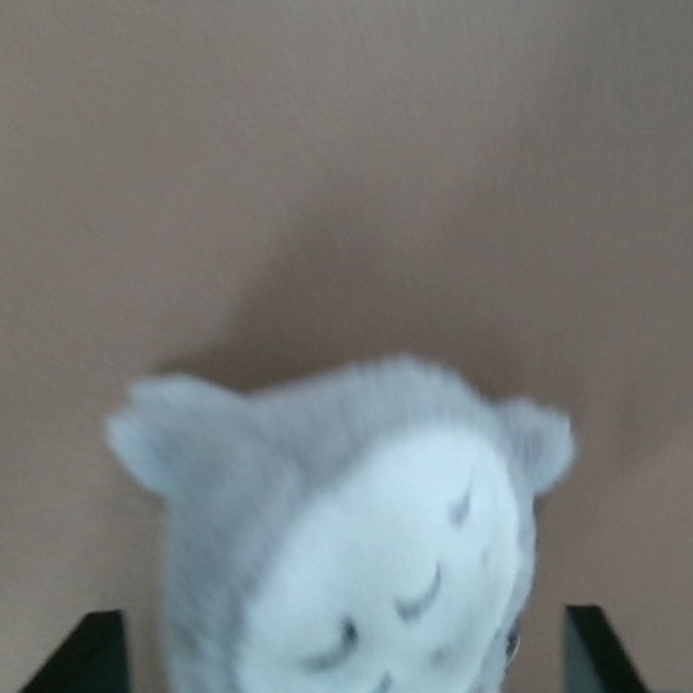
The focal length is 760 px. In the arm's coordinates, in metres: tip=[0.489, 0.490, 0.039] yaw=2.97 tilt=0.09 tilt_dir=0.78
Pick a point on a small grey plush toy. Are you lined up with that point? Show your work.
Small grey plush toy: at (349, 544)
Going straight down, the gripper lands at: (346, 622)
Gap right in the image ~ 0.003 m
Gap up in the image ~ 0.026 m
Image right, in the arm's axes = (cos(yaw), sin(yaw)) = (cos(2.97), sin(2.97)) = (-0.985, 0.171)
Image up, in the arm's axes = (-sin(yaw), cos(yaw)) = (-0.171, -0.985)
Move = gap right * image right + gap up * image up = 0.003 * (-0.985, 0.171) + 0.026 * (-0.171, -0.985) = (-0.007, -0.025) m
New position = tip + move = (0.489, 0.490) + (-0.007, -0.025) = (0.482, 0.465) m
Distance to move = sqrt((-0.007)**2 + (-0.025)**2) = 0.026 m
Lined up (within 0.02 m)? 0.026 >= 0.02, so no
